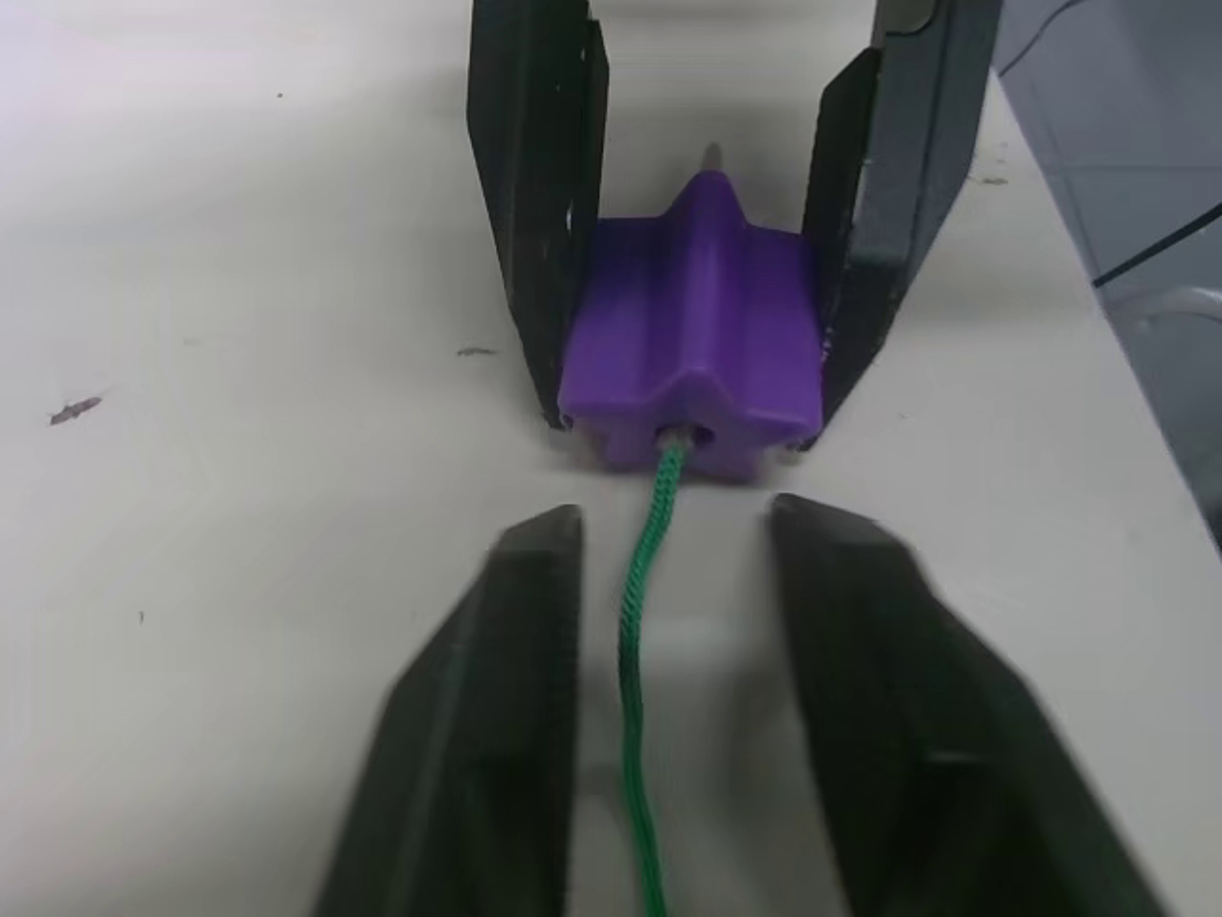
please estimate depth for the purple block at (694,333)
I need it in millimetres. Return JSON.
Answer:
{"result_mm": 87}
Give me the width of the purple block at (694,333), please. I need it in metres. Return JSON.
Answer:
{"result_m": 0.030}
